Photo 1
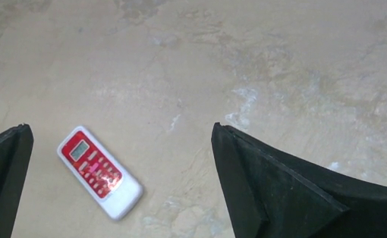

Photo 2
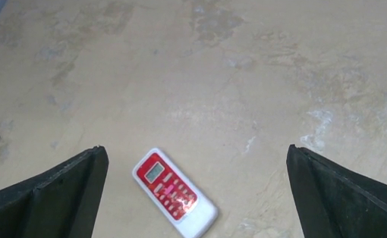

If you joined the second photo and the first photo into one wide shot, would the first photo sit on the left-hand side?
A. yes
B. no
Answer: B. no
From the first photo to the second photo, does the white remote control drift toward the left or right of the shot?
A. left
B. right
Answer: B. right
